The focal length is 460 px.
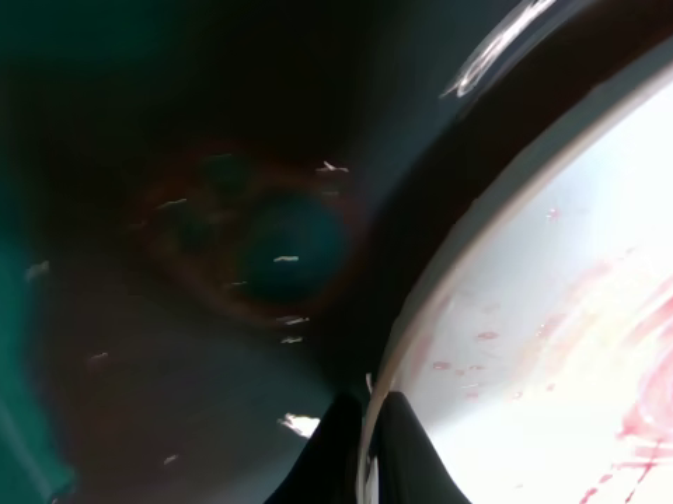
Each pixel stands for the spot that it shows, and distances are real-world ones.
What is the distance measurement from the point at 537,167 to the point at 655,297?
0.04 metres

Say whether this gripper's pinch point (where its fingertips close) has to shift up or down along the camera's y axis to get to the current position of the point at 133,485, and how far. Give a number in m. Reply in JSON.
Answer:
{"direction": "down", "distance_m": 0.022}

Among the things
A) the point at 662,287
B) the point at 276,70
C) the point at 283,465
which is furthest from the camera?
the point at 283,465

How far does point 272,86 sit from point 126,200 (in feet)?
0.10

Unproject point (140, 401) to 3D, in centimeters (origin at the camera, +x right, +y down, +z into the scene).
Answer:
(-4.0, 3.1, 9.7)

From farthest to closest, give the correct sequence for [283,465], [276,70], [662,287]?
[283,465], [662,287], [276,70]

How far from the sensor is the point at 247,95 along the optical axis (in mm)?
63

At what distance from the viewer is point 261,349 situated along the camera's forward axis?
0.283 ft

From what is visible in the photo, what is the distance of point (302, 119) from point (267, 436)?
69 millimetres

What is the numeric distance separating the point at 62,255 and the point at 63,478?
6.2cm

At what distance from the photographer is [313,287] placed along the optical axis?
0.08 metres

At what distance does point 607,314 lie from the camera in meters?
0.09

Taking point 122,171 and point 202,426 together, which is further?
point 202,426

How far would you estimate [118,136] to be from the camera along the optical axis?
0.07 m

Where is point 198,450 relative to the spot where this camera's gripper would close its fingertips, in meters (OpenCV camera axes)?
(-0.037, 0.011, 0.010)

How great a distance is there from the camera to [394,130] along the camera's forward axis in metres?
0.07

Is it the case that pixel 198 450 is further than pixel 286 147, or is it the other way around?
pixel 198 450

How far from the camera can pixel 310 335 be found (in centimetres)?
8.5

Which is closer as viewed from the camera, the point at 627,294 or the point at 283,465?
the point at 627,294

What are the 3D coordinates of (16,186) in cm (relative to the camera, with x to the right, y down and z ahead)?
(-4.8, -1.0, 7.1)

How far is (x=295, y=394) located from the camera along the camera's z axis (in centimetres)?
9.2

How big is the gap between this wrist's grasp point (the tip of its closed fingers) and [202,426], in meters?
0.04

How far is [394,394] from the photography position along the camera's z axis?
8.8 cm

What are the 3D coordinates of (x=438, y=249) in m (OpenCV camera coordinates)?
(0.017, 0.000, 0.077)

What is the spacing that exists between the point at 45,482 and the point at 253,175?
3.65 inches

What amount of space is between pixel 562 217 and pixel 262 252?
0.166ft

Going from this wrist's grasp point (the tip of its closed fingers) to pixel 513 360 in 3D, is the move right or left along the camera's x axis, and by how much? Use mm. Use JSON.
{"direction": "right", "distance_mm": 30}
